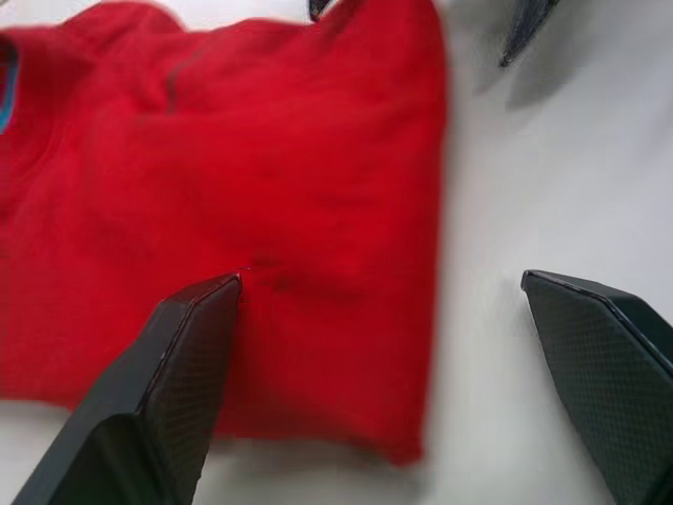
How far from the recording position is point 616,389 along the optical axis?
6.8 cm

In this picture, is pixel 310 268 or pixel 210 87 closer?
pixel 310 268

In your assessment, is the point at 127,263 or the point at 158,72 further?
the point at 158,72

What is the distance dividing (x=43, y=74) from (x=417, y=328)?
18.1 centimetres

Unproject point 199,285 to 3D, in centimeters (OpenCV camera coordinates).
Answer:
(-2.8, 0.7, 8.5)

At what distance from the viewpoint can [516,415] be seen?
9.1cm

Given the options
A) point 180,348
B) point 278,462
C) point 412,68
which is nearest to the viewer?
point 180,348

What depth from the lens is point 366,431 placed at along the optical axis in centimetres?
8.0

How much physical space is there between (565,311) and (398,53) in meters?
0.097

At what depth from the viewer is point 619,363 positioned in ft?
0.220

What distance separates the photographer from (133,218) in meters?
0.121

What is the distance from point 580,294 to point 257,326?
0.067 m

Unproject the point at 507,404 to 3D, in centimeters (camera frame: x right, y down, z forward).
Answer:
(3.8, 3.5, 9.3)

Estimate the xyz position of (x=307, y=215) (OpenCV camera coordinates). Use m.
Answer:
(-0.008, -0.009, 0.108)

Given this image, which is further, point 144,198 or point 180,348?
point 144,198

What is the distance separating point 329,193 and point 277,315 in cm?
3.6

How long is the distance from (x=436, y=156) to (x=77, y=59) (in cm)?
15.7

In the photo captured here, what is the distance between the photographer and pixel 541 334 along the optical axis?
0.089 m

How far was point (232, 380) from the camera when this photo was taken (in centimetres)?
9.0

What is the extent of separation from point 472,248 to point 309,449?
0.070 m

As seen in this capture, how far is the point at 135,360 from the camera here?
0.063 m

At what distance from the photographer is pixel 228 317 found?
86mm

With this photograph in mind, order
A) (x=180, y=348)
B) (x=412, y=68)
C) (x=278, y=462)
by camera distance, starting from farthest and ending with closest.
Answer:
(x=412, y=68) > (x=278, y=462) > (x=180, y=348)
